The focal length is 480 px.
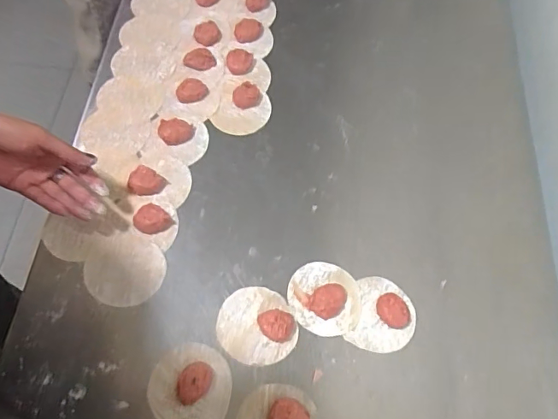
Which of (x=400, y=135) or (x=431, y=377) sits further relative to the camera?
(x=400, y=135)

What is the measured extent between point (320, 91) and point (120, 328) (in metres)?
0.414

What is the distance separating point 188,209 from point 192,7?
34.2cm

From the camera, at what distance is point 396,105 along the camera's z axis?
685 mm

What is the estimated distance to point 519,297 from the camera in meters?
0.556

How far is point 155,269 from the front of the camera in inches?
21.17

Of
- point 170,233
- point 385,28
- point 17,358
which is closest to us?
point 17,358

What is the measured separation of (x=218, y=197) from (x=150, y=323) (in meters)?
0.172

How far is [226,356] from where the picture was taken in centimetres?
50.3

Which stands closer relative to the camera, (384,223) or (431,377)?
(431,377)

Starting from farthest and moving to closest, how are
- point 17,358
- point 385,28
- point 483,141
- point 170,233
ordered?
1. point 385,28
2. point 483,141
3. point 170,233
4. point 17,358

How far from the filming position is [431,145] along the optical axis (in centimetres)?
65.2

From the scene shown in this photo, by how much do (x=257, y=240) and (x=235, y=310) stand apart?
0.090 m

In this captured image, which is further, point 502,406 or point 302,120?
point 302,120

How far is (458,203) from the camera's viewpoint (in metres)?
0.608

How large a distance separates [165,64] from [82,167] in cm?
22.4

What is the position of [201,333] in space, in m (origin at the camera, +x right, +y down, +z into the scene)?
(-0.083, 0.131, 0.511)

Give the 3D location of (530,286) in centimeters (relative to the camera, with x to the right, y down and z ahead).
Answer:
(28.9, 8.9, 56.0)

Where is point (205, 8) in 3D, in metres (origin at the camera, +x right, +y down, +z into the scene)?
(-0.112, -0.304, 0.728)

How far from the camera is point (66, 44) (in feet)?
5.411

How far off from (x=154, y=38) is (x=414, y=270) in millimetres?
483

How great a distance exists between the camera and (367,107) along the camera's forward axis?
68.2 cm

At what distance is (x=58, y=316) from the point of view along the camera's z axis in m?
0.505
